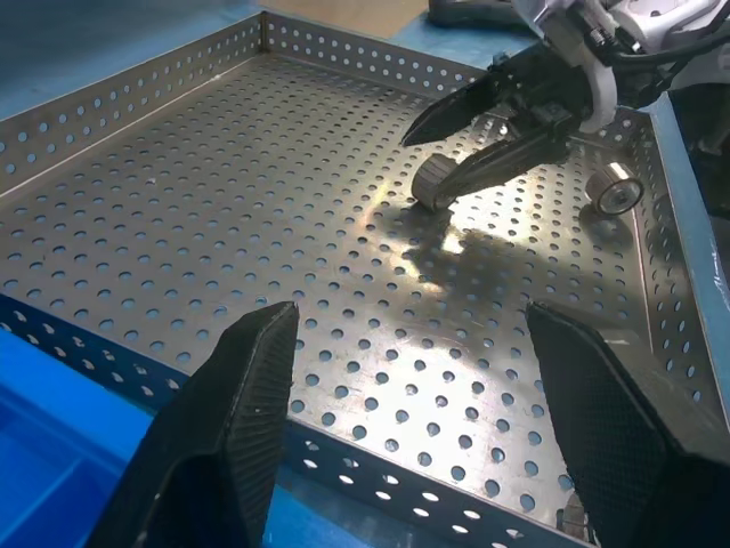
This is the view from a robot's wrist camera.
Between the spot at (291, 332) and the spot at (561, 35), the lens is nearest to the spot at (291, 332).
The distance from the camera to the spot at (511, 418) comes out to 200 mm.
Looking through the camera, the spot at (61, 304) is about 213 mm away.
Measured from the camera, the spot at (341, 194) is 307 mm away.
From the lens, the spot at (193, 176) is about 302 mm away.
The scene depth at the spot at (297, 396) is 197 mm.
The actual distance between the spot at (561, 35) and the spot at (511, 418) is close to 202 mm.
